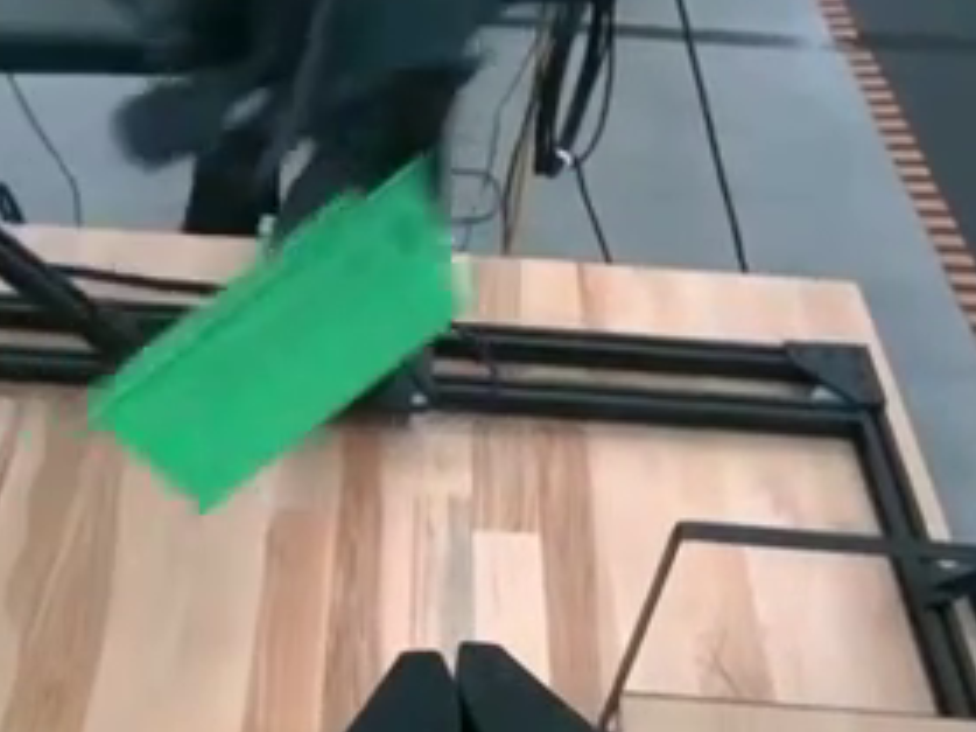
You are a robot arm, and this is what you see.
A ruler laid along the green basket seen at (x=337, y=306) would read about 13.6 cm.
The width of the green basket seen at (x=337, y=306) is 6.1 cm.
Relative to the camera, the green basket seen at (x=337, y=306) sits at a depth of 40.8 cm.
